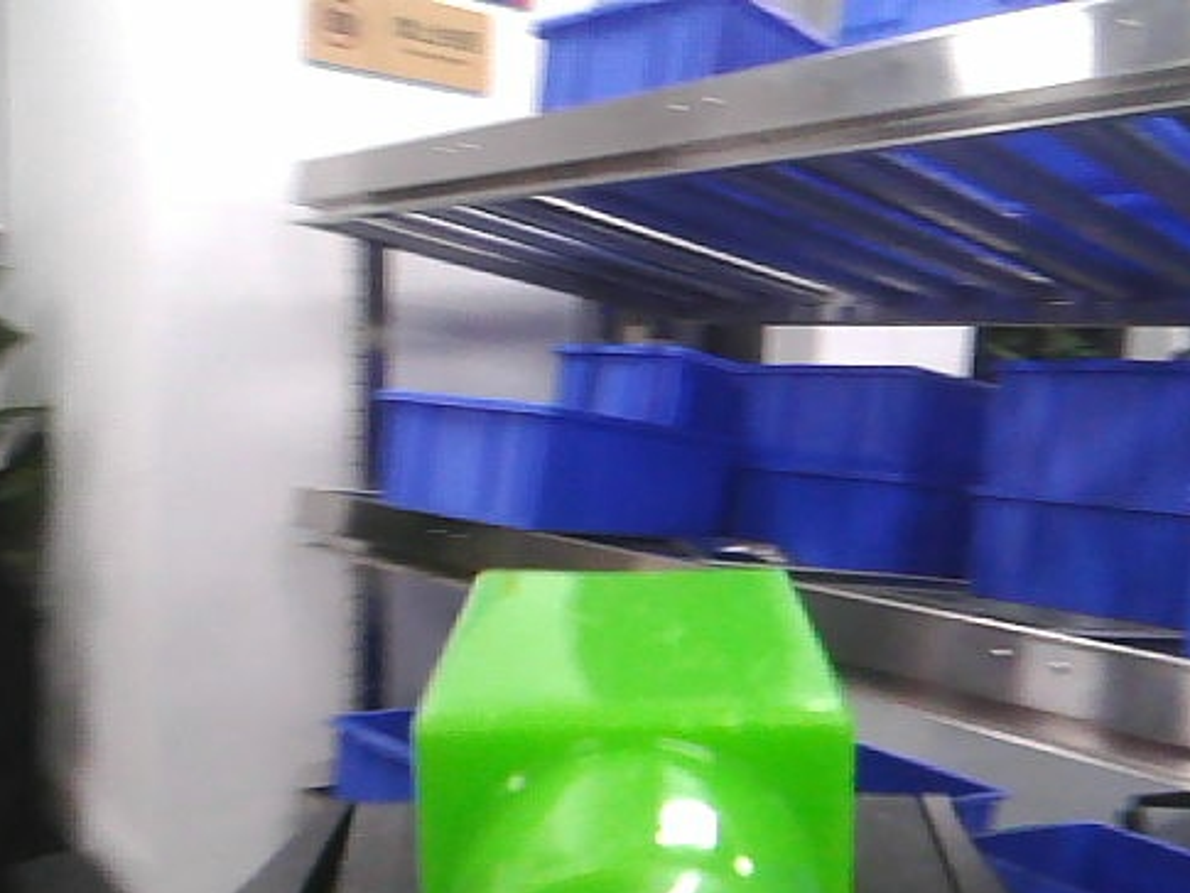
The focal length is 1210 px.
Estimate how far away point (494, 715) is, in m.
0.089
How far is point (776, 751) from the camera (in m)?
0.088
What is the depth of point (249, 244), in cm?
230.3
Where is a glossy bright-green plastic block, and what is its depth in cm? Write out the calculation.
Position in the image: (631, 739)
Endpoints: (420, 873), (852, 873)
Span in the image = 852 - 420 = 432 px
Actual span ~ 3.2 cm
Depth = focal length * actual span / span in the image = 1210 * 3.2 / 432 = 9.0 cm
